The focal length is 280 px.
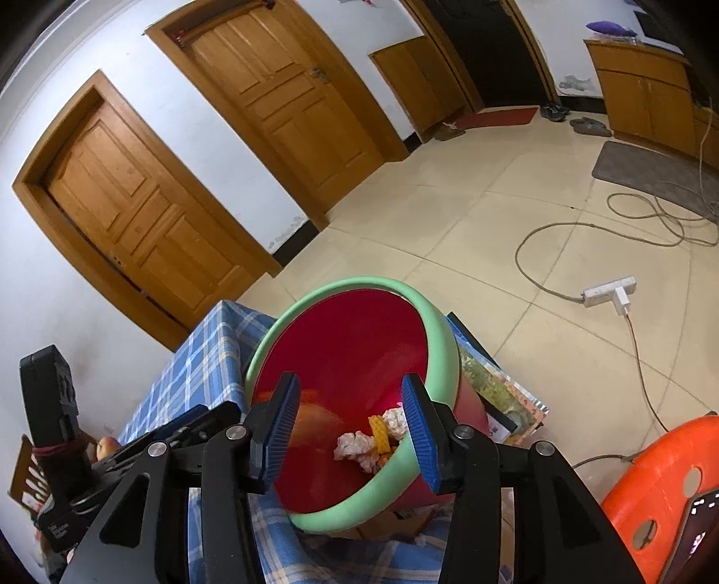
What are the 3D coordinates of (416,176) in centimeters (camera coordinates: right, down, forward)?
(41.0, -84.9, 163.4)

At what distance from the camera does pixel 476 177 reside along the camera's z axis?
49.73 inches

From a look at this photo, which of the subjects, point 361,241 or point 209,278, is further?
point 209,278

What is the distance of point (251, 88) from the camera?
138.7 centimetres

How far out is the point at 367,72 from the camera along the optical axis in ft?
4.96

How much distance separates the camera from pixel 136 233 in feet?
4.76

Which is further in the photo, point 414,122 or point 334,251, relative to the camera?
point 414,122

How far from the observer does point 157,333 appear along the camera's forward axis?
154.3 centimetres

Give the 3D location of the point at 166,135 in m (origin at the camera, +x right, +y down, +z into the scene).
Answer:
(-1.100, -1.016, 1.125)

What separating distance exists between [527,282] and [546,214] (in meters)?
0.37

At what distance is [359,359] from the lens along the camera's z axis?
1.198ft

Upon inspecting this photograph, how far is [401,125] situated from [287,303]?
1.63m

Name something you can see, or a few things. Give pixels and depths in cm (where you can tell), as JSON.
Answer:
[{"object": "apple", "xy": [105, 447]}, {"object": "power strip", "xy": [609, 291]}, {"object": "flat printed board", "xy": [498, 391], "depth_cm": 36.4}, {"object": "yellow wrapper", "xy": [379, 432], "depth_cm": 37.1}]

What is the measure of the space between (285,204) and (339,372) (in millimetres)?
1577

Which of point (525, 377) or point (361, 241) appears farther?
point (361, 241)

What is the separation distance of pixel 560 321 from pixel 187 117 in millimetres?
2014

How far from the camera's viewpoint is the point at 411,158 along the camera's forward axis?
1879 millimetres

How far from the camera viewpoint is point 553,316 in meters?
0.63
